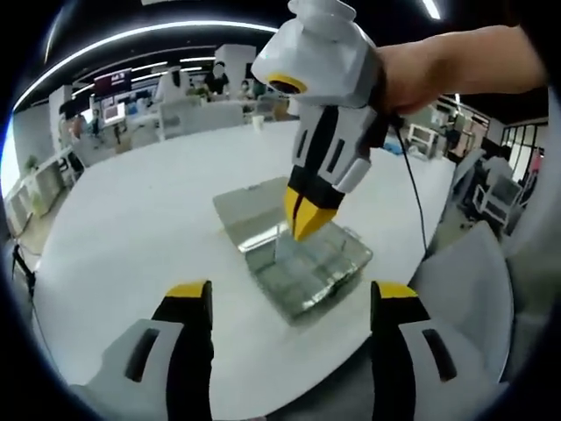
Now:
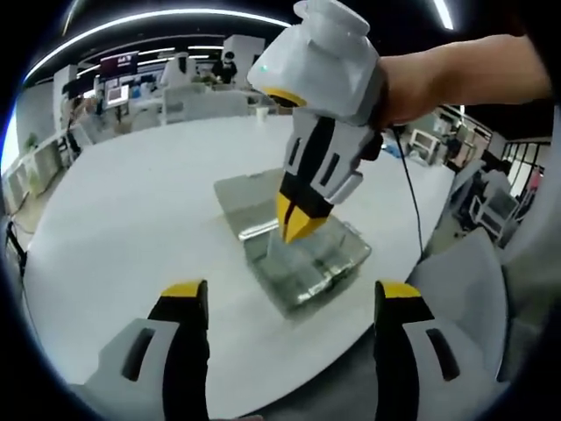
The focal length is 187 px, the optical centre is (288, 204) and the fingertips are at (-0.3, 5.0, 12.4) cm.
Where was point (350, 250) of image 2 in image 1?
[351, 254]
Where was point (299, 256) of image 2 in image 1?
[300, 265]
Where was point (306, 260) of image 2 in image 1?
[307, 268]
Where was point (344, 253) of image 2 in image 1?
[345, 258]
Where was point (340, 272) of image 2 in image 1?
[342, 277]
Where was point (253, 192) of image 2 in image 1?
[252, 204]
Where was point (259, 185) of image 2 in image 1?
[258, 196]
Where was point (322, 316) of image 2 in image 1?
[326, 322]
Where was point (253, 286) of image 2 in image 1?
[256, 296]
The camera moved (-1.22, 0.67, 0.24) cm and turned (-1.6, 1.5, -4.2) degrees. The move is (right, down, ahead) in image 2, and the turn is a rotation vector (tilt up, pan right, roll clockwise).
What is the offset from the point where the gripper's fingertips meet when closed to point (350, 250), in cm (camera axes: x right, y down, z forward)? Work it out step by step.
In image 1: (351, 254)
Lens distortion: small
Without the rotation = (351, 254) rotated by (1.6, -1.5, 4.2) degrees = (342, 252)
Shift in x = 342 − 350 = -8 px, too small to triangulate
Depth by eye ≈ 27.0 cm
Right of the camera ≈ 9.5 cm
Down from the camera ≈ 7.1 cm
Offset = (right, down, depth) − fingertips = (9.5, 7.1, 27.0) − (-0.3, 5.0, 12.4) = (9.8, 2.1, 14.6) cm
If I closed now, would that point be between the fingertips? no
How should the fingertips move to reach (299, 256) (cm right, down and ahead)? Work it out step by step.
In image 1: (300, 265)
Lens distortion: small
Without the rotation = (300, 265) rotated by (1.6, -1.5, 4.2) degrees = (291, 260)
Shift in x = 291 − 299 = -8 px, too small to triangulate
Depth by eye ≈ 24.1 cm
Right of the camera ≈ 1.5 cm
Down from the camera ≈ 7.0 cm
Offset = (right, down, depth) − fingertips = (1.5, 7.0, 24.1) − (-0.3, 5.0, 12.4) = (1.8, 2.0, 11.7) cm
If I closed now, would that point be between the fingertips? no
